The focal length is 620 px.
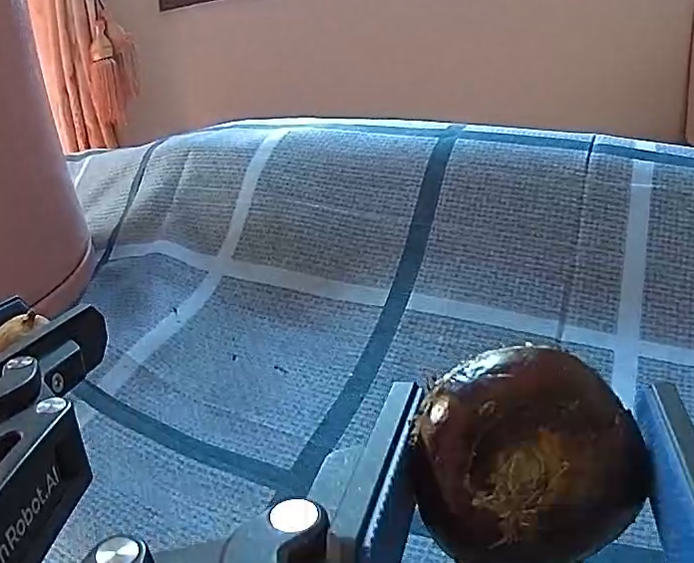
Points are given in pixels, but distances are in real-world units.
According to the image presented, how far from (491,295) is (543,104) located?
4.943 feet

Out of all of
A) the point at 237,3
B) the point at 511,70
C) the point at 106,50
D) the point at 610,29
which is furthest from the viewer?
the point at 610,29

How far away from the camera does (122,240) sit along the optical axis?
0.374 meters

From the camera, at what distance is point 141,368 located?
27.1cm

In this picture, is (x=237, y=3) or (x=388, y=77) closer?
(x=237, y=3)

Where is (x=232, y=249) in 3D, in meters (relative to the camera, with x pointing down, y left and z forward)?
(-0.016, 0.063, 0.332)

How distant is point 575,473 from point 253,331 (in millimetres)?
217

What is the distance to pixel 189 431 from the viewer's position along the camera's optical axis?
241mm

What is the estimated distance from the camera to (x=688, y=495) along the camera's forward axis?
0.073 meters

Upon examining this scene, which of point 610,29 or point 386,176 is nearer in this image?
point 386,176

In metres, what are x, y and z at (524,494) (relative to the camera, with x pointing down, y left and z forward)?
(0.035, -0.027, 0.091)

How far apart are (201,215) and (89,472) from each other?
24.6 cm

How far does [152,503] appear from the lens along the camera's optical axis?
8.28 inches

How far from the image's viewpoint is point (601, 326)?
0.816 feet

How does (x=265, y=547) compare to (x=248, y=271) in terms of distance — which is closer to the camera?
(x=265, y=547)

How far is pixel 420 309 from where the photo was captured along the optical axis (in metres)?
0.276

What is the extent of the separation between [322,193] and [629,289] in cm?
16.5

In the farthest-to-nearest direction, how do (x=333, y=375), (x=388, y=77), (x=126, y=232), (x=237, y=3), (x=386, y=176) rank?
(x=388, y=77)
(x=237, y=3)
(x=126, y=232)
(x=386, y=176)
(x=333, y=375)

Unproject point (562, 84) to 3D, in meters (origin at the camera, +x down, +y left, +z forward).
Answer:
(-0.571, -0.602, 1.615)

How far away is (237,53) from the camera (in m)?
1.098

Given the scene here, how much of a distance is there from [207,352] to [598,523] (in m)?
0.221

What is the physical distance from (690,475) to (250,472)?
0.172 metres

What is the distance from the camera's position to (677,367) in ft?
0.741
